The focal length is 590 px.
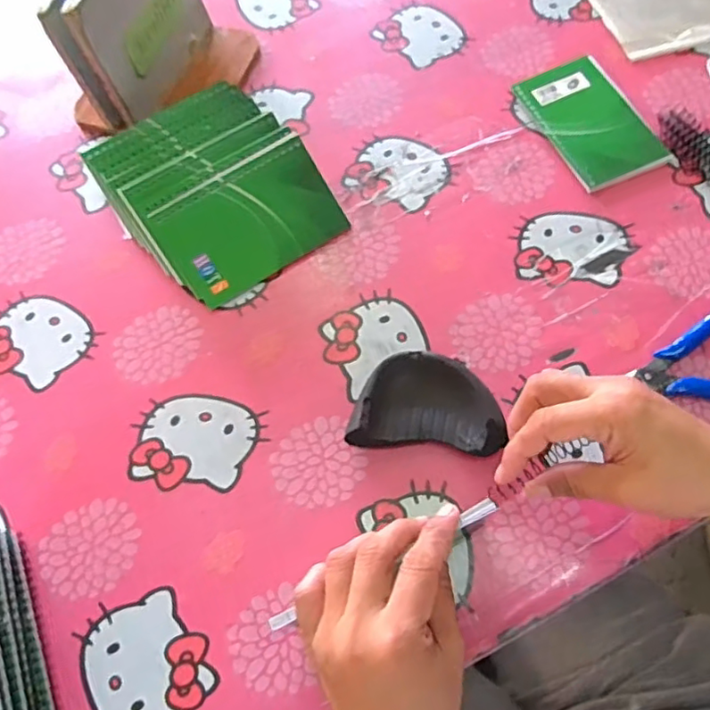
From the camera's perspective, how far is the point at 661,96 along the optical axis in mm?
520

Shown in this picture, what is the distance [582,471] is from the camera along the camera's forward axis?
0.294 m

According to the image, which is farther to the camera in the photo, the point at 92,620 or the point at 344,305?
the point at 344,305

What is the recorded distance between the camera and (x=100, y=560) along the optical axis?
39.8 centimetres

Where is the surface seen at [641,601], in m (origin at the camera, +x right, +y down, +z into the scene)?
(0.226, 0.194, 0.436)

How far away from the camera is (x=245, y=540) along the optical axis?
1.286 feet

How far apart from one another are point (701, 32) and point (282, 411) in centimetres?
51.8

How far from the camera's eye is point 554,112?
51.9cm

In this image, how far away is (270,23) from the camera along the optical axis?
24.27 inches

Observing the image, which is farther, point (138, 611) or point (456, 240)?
point (456, 240)

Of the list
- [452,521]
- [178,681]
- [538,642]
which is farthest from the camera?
[538,642]

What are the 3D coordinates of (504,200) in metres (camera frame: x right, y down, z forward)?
(0.124, -0.126, 0.490)

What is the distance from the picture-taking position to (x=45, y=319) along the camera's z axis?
488 millimetres

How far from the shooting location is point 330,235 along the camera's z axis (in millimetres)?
491

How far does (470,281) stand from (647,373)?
0.146 metres

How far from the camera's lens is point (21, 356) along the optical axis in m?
0.476

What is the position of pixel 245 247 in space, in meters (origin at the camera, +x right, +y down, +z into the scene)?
(-0.083, -0.082, 0.474)

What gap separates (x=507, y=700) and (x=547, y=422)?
33.1cm

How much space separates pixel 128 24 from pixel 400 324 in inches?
12.97

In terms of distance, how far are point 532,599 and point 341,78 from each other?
0.477m

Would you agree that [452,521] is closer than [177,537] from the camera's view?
Yes

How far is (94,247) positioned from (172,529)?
0.249 meters

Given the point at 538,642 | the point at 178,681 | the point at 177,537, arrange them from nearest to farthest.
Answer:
1. the point at 178,681
2. the point at 177,537
3. the point at 538,642
